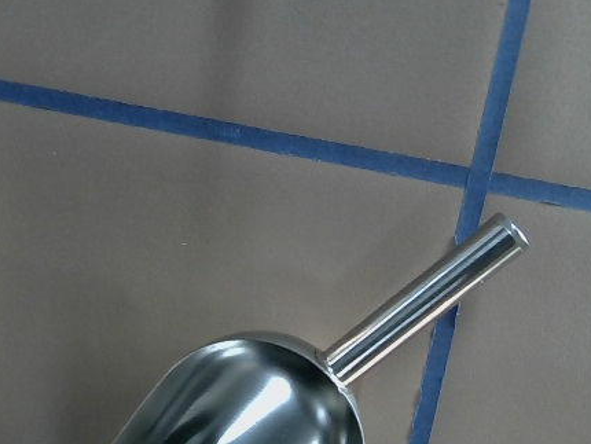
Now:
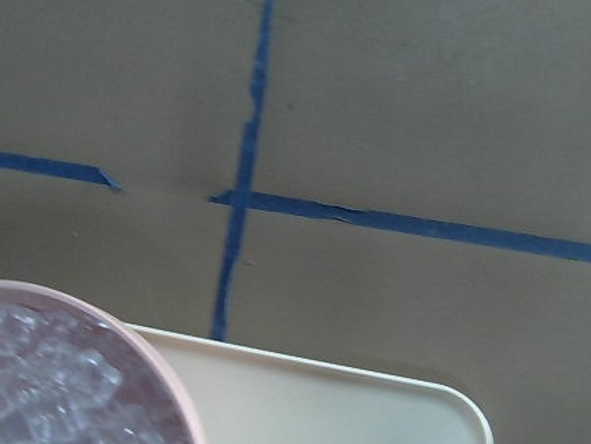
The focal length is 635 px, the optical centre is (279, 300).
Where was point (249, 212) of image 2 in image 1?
out of view
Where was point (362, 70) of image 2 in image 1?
out of view
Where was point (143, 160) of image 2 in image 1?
out of view
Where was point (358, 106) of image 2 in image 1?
out of view
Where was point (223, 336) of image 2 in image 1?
out of view
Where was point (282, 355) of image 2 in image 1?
out of view
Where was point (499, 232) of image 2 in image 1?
out of view
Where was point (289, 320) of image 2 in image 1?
out of view
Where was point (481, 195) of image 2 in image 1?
out of view
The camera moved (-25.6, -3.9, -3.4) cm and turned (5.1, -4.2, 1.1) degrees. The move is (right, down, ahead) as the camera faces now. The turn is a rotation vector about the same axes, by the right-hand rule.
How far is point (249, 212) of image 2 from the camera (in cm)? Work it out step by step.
Same point in image 1: out of view, so can't triangulate
Depth ≈ 37.8 cm
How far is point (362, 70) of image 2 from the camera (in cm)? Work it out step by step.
Same point in image 1: out of view, so can't triangulate
Depth ≈ 36.8 cm
